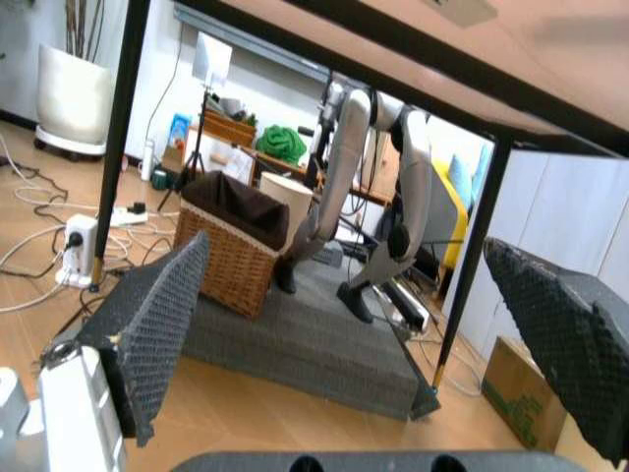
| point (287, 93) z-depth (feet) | 8 |
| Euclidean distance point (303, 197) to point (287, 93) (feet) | 4 |
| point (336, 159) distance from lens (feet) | 3 |
